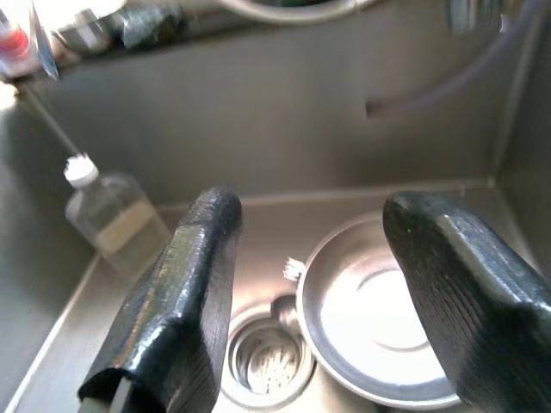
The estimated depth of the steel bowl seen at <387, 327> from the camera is 0.333 m.
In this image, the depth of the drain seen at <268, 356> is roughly 0.348 m.
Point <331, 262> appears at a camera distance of 0.397 m.
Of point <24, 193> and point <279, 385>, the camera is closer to point <279, 385>.
